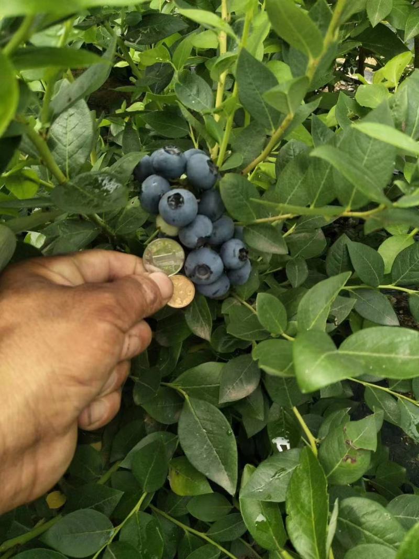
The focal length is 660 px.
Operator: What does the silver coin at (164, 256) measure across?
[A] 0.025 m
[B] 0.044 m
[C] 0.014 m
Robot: A
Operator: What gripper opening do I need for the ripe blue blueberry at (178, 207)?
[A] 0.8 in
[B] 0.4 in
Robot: A
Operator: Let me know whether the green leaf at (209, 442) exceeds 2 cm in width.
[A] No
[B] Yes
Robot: B
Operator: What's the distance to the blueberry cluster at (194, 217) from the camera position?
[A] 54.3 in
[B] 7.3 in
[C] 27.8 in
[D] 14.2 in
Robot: D
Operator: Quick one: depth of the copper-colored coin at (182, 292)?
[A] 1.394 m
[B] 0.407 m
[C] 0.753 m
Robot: B
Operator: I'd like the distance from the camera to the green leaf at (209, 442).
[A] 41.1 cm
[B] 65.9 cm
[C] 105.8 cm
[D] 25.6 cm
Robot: A
